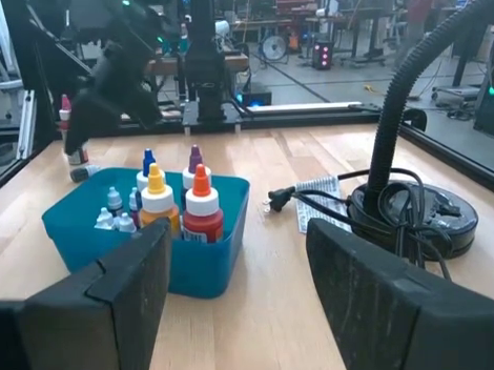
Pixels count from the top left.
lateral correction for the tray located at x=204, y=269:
left
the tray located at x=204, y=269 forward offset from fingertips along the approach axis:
14 centimeters
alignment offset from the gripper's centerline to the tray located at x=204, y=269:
left: 1 centimeter, down: 11 centimeters
